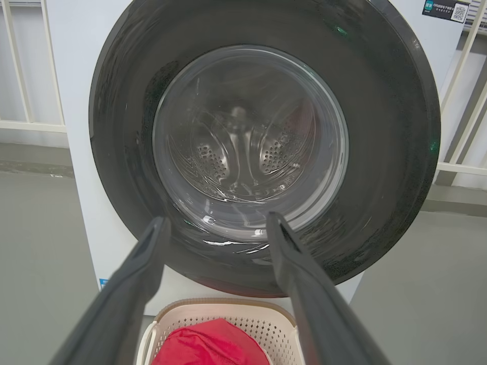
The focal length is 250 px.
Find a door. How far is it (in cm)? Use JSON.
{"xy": [125, 131], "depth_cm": 37.4}
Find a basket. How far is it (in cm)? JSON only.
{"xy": [226, 306], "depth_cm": 50.0}
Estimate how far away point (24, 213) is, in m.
0.924
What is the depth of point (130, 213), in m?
0.418
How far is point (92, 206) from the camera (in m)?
0.452
